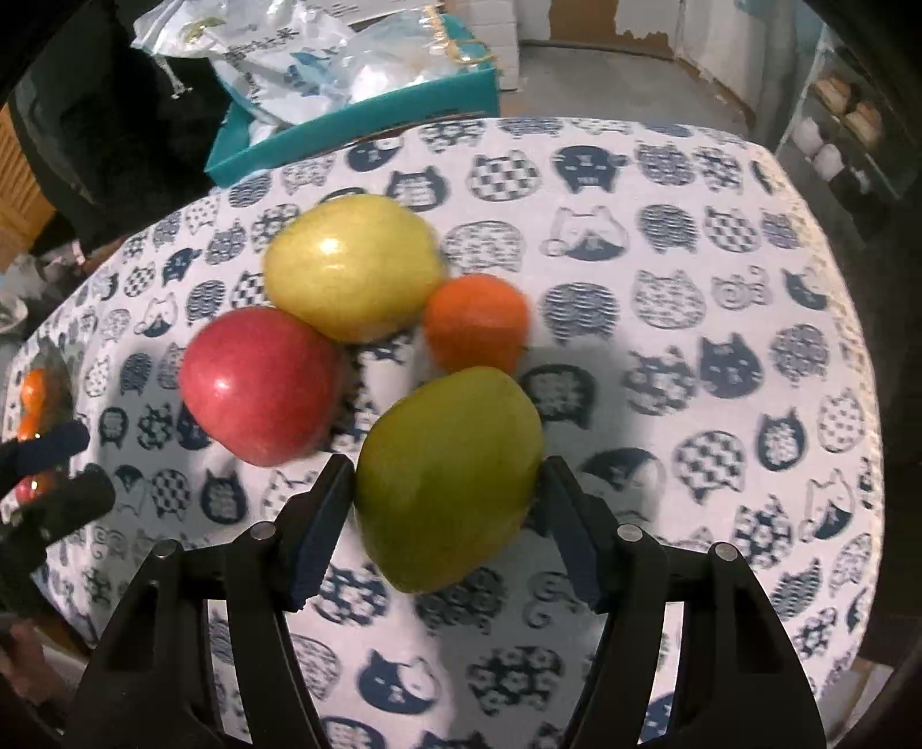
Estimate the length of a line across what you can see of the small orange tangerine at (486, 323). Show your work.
Actual span ~ 4.4 cm
Opposite edges: (420, 323), (530, 324)
Span in pixels = sqrt((530 - 420)**2 + (324 - 323)**2) = 110 px
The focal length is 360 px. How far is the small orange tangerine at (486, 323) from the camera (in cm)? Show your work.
Distance = focal length * actual span / span in pixels = 360 * 4.4 / 110 = 14.4 cm
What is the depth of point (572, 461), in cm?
14.9
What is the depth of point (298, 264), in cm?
13.2
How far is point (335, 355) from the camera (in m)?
0.153
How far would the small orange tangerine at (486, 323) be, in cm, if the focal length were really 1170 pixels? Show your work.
Distance = focal length * actual span / span in pixels = 1170 * 4.4 / 110 = 46.8 cm
